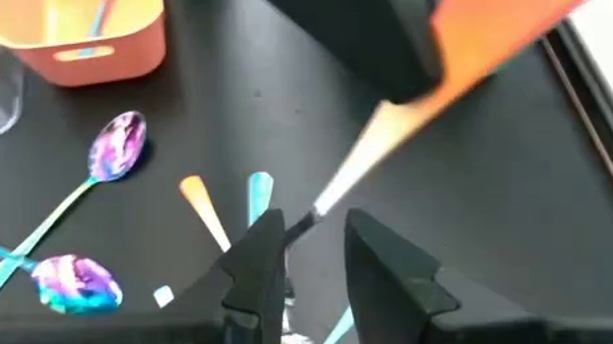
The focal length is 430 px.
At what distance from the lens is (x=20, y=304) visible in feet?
1.068

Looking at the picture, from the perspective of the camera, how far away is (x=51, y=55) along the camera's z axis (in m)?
0.344

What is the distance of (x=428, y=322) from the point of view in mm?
65

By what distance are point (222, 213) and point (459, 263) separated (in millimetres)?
205

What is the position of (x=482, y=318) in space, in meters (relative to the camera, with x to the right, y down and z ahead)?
(0.024, 0.020, 0.061)

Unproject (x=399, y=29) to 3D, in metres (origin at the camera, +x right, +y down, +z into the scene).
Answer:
(0.015, -0.023, 0.072)

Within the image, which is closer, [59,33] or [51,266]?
[51,266]

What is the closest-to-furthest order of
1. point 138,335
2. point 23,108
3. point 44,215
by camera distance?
point 138,335 → point 44,215 → point 23,108

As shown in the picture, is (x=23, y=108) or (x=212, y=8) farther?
(x=212, y=8)

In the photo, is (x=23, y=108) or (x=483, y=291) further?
(x=23, y=108)

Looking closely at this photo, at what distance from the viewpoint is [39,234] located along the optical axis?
13.65 inches

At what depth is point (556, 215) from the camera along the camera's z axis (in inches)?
15.71

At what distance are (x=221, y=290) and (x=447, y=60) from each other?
0.173ft

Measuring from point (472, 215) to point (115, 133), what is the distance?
1.054 feet

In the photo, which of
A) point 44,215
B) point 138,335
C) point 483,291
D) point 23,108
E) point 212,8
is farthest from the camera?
point 212,8

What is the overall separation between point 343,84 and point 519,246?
0.710 feet

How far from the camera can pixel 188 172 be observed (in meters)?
0.383

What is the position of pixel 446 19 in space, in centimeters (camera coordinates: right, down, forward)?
(2.3, -2.5, 7.2)

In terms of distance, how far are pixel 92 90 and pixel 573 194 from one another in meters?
0.464

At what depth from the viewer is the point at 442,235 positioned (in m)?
0.382

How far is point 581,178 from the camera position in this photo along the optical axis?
1.366 feet

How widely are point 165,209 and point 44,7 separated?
0.266 meters

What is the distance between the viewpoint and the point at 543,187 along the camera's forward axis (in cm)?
40.9
